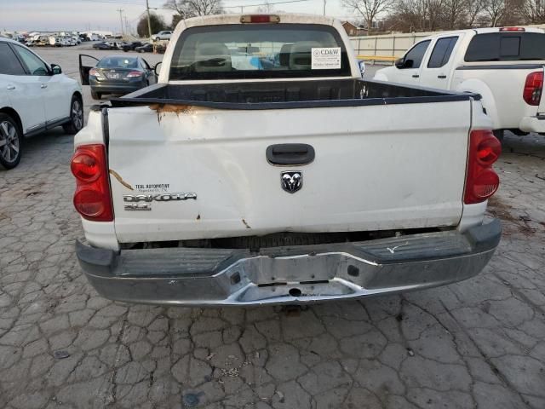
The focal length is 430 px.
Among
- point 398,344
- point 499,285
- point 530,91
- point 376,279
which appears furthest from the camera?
point 530,91

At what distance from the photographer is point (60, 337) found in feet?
9.35

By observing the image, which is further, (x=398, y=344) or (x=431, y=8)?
(x=431, y=8)

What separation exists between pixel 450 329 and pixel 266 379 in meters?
1.31

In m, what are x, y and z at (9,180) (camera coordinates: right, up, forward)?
(-3.85, 0.36, 6.27)

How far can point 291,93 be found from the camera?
163 inches

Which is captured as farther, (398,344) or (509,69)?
(509,69)

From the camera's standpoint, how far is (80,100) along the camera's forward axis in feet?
30.8

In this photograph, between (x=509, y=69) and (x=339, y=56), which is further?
(x=509, y=69)

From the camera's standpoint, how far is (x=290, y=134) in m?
2.11

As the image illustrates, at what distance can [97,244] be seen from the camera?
2.29 m

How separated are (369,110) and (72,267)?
2.95m

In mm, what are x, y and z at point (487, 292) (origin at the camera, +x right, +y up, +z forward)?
(1661, -681, 3309)

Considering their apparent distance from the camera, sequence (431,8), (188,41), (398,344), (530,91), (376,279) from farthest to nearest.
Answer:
(431,8), (530,91), (188,41), (398,344), (376,279)

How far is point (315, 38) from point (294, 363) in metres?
3.05

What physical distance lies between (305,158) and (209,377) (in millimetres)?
1396

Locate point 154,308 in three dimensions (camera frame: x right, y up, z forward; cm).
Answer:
(-88, -77, 320)

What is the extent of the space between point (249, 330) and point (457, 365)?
4.33 ft

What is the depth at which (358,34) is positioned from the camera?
55.2 m

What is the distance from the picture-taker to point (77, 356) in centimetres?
267

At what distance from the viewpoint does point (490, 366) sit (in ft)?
8.31

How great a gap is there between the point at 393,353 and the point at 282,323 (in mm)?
763

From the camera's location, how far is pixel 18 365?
2.59m
